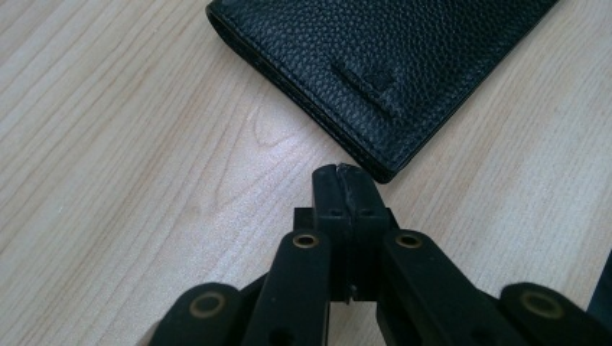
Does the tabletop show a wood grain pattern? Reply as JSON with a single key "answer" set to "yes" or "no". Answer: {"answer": "yes"}
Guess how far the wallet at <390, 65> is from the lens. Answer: approx. 11.0 centimeters
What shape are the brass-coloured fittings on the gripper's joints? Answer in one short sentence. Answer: They are round, like small rings.
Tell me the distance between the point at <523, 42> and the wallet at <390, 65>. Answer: approx. 6.4 centimeters
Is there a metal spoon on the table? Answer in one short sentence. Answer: No, there is no spoon in view.
